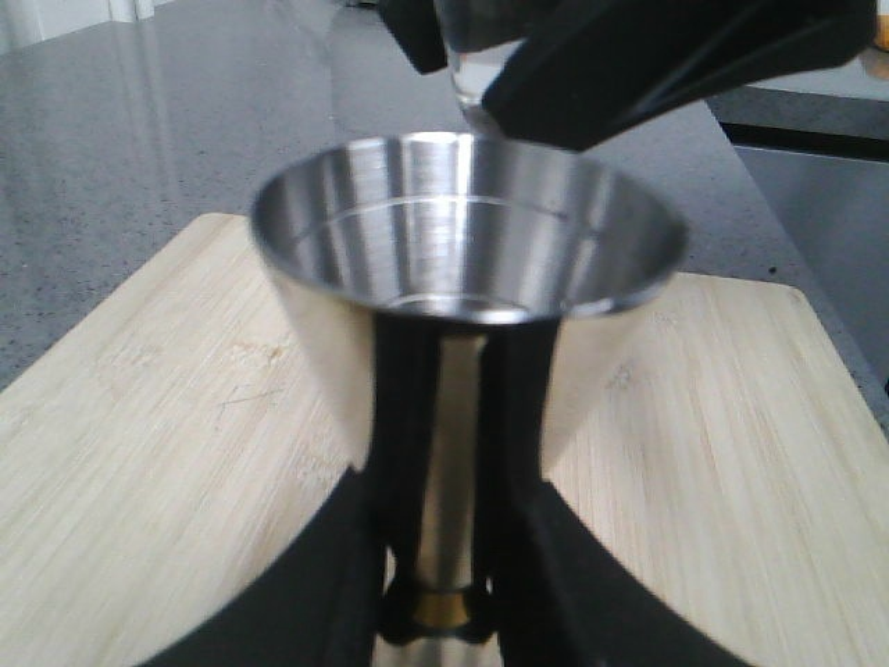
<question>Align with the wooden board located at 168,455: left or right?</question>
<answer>left</answer>
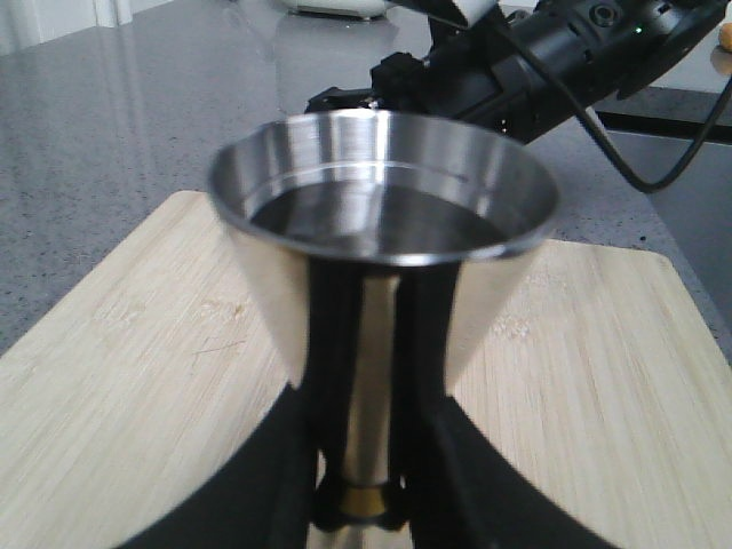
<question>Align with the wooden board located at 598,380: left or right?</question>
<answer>right</answer>
